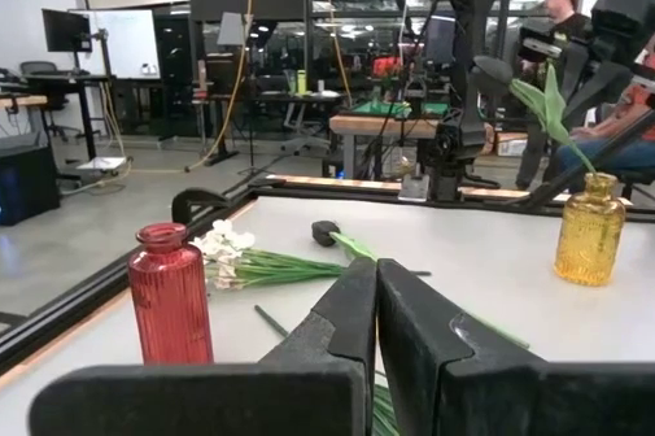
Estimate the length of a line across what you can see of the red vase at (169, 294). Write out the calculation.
Real size ≈ 4.8 cm
Edges: (134, 298), (205, 291)
Apparent size = √((205 − 134)² + (298 − 291)²) = 71 px
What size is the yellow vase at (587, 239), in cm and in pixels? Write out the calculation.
Real size ≈ 13.1 cm
Edges: (577, 283), (603, 175)
Apparent size = √((603 − 577)² + (283 − 175)²) = 111 px
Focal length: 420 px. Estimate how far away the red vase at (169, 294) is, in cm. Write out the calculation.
Depth = focal length × real size ÷ apparent size = 420 × 4.8 ÷ 71 = 28.4 cm
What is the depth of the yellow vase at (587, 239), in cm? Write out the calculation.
Depth = focal length × real size ÷ apparent size = 420 × 13.1 ÷ 111 = 49.6 cm
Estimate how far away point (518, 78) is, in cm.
51.6
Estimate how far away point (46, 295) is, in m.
2.12
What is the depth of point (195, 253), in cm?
30.8
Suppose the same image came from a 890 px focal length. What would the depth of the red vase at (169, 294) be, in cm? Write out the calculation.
Depth = focal length × real size ÷ apparent size = 890 × 4.8 ÷ 71 = 60.2 cm
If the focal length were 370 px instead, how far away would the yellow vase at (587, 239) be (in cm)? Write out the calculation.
Depth = focal length × real size ÷ apparent size = 370 × 13.1 ÷ 111 = 43.7 cm
